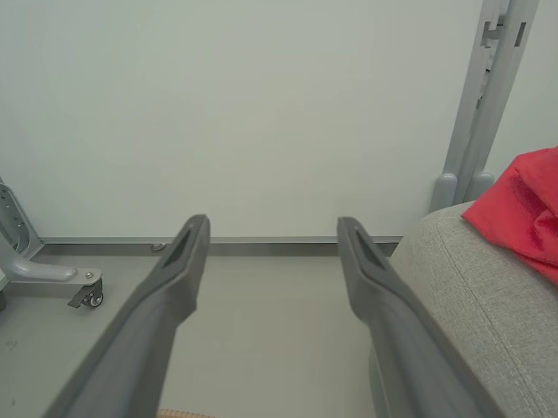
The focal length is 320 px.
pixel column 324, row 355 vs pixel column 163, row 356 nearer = pixel column 163, row 356
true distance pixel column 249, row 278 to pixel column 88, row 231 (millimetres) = 413
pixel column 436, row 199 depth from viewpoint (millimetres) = 664
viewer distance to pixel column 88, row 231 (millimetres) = 764
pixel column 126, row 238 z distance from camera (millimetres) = 772
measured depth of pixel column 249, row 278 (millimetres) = 754
